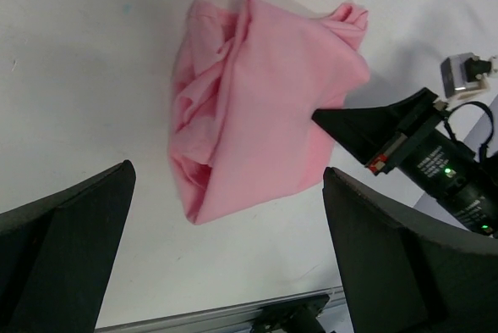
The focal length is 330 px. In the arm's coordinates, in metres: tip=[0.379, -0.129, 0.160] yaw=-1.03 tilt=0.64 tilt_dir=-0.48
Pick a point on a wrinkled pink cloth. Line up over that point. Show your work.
Wrinkled pink cloth: pixel (257, 67)
Where the gripper would land: (133, 70)
Offset right in the picture ≈ 0.092 m
Offset up in the picture ≈ -0.005 m
Picture right, in the arm's axes = (cos(yaw), sin(yaw)) = (cos(-1.03), sin(-1.03)) = (0.515, -0.857)
Picture up, in the arm's axes = (-sin(yaw), cos(yaw)) = (0.857, 0.515)
Move = offset right × picture right + offset up × picture up = 0.092 × (0.515, -0.857) + (-0.005) × (0.857, 0.515) = (0.043, -0.081) m
Goal = tip + move = (0.379, -0.129) + (0.043, -0.081) = (0.422, -0.210) m
Distance to move = √(0.043² + (-0.081)²) = 0.092 m
Lined up to begin with (within 0.02 m)? 0.092 ≥ 0.02, so no
